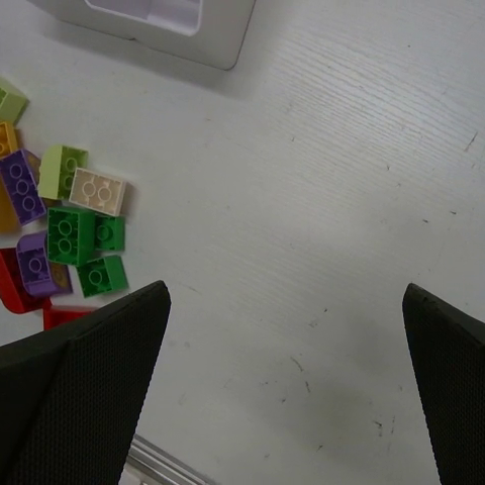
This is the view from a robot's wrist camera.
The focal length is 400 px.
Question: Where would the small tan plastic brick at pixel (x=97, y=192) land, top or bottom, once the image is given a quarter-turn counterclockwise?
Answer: Bottom

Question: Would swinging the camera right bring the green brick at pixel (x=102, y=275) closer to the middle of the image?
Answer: No

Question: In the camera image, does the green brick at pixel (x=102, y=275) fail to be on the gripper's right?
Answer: Yes

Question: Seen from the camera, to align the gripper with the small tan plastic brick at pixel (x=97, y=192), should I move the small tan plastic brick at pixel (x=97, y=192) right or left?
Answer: Right

